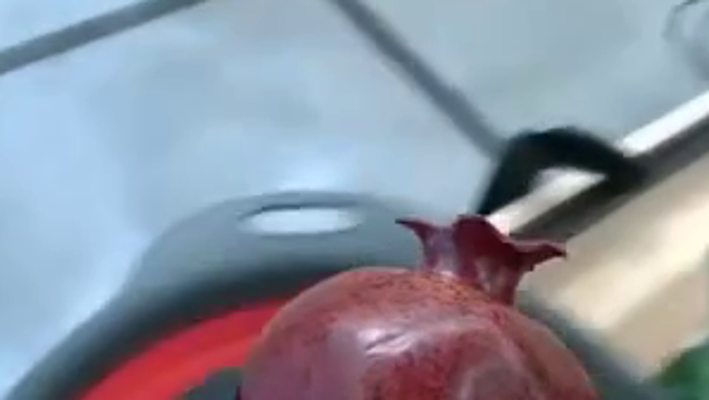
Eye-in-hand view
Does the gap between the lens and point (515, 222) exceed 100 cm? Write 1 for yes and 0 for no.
0
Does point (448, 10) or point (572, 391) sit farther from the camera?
Point (448, 10).
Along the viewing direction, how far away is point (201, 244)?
22.0 cm.
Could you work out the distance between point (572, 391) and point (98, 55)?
184.2 cm.
